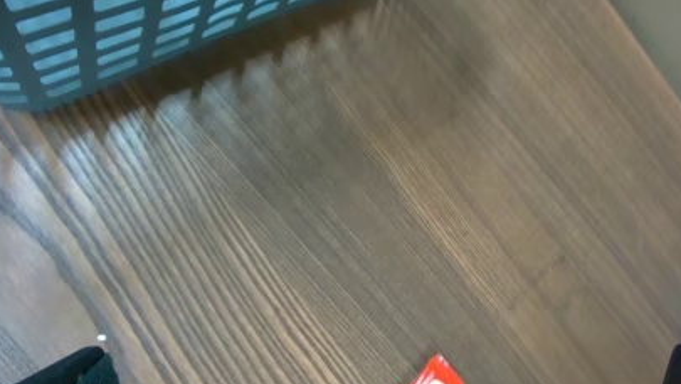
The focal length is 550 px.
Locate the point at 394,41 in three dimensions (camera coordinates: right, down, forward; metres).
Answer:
(0.050, -0.137, 0.491)

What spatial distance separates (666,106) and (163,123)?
53.8 cm

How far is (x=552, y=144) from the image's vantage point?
52.2 cm

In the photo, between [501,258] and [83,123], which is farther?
[501,258]

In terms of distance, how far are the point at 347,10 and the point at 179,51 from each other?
0.527 feet

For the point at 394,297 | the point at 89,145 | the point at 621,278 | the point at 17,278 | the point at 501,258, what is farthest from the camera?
the point at 621,278

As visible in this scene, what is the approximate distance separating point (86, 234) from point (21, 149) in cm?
7.0

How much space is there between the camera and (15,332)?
1.142 ft

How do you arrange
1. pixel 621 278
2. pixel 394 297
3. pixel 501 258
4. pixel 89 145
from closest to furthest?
pixel 89 145
pixel 394 297
pixel 501 258
pixel 621 278

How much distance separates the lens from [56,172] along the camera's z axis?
377 millimetres

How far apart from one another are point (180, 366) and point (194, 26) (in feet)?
0.729

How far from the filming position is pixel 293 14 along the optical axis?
0.464 m

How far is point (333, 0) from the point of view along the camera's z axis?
0.481 m

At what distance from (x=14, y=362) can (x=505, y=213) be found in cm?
37.9

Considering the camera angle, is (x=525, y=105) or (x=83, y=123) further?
(x=525, y=105)

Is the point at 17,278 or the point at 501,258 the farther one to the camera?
the point at 501,258

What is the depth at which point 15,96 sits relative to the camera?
13.11 inches

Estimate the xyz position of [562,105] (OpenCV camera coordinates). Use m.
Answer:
(0.229, -0.089, 0.540)

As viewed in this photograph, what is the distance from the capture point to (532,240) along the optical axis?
485 millimetres

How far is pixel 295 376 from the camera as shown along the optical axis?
391mm

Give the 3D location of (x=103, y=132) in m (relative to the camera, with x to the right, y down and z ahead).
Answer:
(-0.163, -0.042, 0.393)

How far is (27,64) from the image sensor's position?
289mm

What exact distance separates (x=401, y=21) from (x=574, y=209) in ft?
0.803
